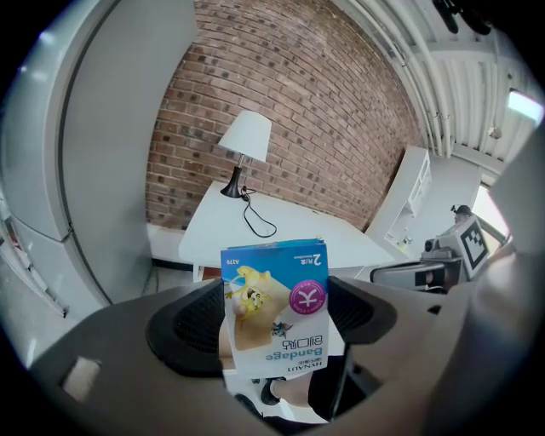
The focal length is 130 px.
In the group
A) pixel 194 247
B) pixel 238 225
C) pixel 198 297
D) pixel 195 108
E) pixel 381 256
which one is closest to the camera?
pixel 198 297

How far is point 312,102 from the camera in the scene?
25.52 inches

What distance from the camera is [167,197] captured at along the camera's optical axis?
2.127 feet

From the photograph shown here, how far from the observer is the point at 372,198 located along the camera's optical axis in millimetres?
1301

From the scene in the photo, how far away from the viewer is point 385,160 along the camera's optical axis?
1092mm

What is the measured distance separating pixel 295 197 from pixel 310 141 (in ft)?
1.334

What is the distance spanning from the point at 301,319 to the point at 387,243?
1.684m

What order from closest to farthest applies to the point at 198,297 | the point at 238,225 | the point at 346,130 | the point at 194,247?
the point at 198,297, the point at 194,247, the point at 238,225, the point at 346,130

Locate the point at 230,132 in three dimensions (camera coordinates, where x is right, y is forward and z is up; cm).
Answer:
(-17.2, 43.0, 32.8)

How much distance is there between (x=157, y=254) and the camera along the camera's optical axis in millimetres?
738

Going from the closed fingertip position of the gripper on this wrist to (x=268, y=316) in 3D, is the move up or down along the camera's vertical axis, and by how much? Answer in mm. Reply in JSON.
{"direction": "down", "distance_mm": 19}

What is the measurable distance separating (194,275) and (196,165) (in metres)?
0.603

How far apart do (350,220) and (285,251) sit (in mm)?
1491

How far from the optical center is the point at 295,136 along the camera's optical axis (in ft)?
2.408

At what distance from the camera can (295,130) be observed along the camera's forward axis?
2.344 ft

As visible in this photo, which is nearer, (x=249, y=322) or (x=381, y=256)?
(x=249, y=322)

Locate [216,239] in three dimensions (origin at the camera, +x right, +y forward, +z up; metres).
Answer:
(-0.140, 0.292, -0.055)

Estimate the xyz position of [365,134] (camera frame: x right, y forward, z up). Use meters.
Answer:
(0.796, 0.874, 0.720)

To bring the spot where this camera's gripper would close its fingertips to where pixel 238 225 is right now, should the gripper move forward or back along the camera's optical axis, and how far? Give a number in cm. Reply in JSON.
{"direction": "forward", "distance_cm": 27.9}

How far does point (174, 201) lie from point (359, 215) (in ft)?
5.736

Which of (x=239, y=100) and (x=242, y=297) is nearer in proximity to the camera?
(x=242, y=297)

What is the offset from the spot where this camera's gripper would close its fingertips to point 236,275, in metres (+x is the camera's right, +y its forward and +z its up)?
(-0.036, -0.024, 0.011)

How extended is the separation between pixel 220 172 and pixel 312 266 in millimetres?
765

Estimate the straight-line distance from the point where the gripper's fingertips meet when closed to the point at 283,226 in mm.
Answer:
401

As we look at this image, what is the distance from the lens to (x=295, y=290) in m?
0.082

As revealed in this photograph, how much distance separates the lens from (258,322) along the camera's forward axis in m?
0.078

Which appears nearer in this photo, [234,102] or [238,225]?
[238,225]
